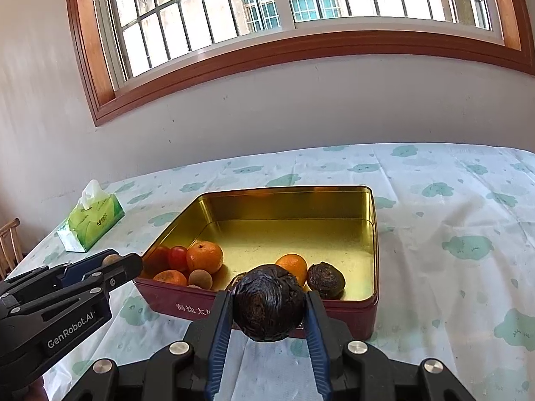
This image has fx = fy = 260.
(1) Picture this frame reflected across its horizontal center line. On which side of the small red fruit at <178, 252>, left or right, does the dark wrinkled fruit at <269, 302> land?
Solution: right
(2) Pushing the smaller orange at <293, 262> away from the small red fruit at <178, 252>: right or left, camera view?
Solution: right
